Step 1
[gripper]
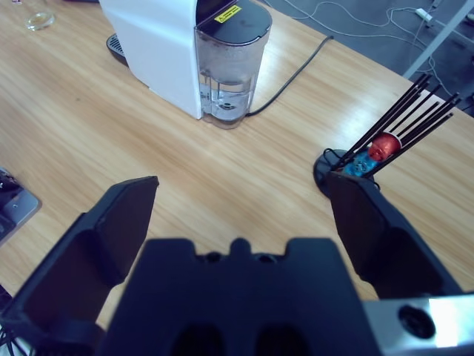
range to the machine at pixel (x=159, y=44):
31.7 cm
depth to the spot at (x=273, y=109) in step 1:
45.2 cm
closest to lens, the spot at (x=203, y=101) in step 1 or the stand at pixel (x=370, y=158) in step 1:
the stand at pixel (x=370, y=158) in step 1
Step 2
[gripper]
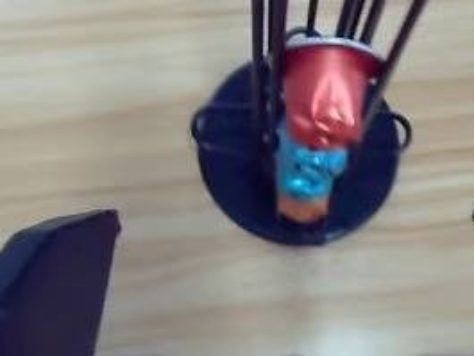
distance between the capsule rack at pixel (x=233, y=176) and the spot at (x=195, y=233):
3.7 cm
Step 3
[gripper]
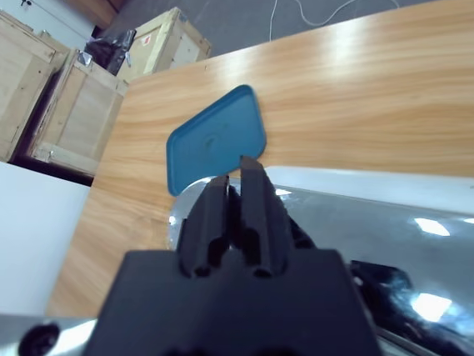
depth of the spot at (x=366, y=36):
36.1 cm
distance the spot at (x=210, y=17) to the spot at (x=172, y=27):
93.9 cm
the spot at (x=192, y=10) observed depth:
231.3 cm
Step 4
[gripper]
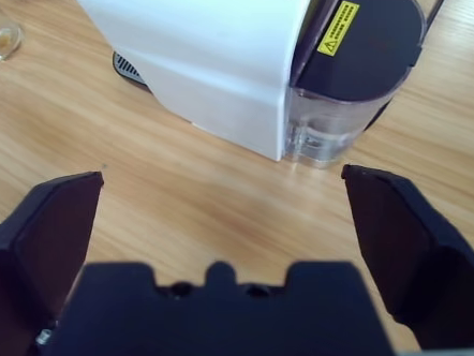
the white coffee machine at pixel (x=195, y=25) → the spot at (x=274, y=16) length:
6.1 cm
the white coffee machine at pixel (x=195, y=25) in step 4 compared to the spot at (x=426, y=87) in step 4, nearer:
the white coffee machine at pixel (x=195, y=25) in step 4
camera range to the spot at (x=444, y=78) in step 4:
39.2 cm
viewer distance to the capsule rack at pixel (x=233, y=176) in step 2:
28.6 cm
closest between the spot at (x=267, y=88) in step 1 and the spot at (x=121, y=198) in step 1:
the spot at (x=121, y=198) in step 1
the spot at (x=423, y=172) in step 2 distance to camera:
29.2 cm
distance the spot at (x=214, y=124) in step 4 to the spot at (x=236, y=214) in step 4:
10.8 cm
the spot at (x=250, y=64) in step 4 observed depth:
22.9 cm
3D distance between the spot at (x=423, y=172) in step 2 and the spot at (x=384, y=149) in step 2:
2.7 cm
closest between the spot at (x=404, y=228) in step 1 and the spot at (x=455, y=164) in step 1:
the spot at (x=404, y=228) in step 1
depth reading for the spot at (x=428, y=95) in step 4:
38.9 cm
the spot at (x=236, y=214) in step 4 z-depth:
37.9 cm
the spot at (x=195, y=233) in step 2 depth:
28.6 cm
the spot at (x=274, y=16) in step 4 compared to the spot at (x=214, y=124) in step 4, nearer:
the spot at (x=274, y=16) in step 4
